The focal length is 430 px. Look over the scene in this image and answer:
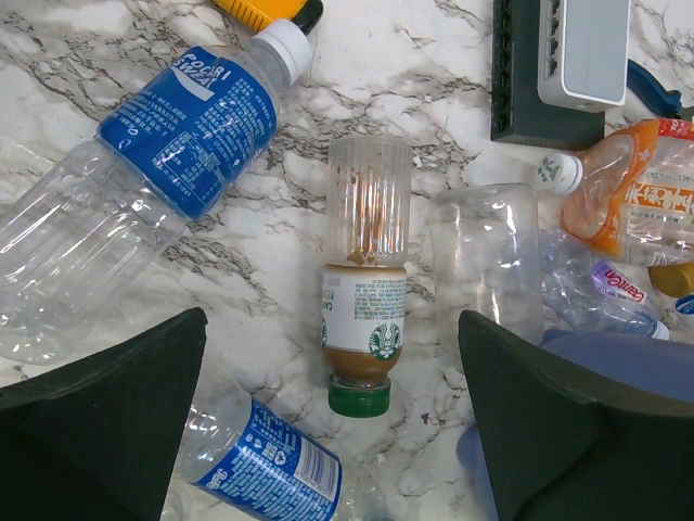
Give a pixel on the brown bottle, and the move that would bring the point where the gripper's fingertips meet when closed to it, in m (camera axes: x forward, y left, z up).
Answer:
(365, 327), offset (0.100, -0.016, -0.017)

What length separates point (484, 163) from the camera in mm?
337

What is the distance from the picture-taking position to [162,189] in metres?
0.194

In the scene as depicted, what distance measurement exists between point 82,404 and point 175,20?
0.241 metres

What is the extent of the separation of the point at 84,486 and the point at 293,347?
0.672 feet

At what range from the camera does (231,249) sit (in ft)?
0.872

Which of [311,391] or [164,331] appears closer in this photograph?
[164,331]

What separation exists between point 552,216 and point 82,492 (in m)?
0.367

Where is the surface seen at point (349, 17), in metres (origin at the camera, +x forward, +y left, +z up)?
(0.287, 0.001, 0.168)

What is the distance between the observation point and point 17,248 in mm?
222

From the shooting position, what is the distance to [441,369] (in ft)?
1.097

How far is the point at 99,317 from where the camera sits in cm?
24.0

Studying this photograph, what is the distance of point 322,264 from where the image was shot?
29.0 centimetres

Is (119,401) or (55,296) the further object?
(55,296)

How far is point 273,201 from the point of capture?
27.4 cm

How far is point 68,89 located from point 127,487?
220mm

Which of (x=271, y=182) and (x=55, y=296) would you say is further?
(x=271, y=182)

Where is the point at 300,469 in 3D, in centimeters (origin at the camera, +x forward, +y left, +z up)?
(23.6, 2.8, -11.3)
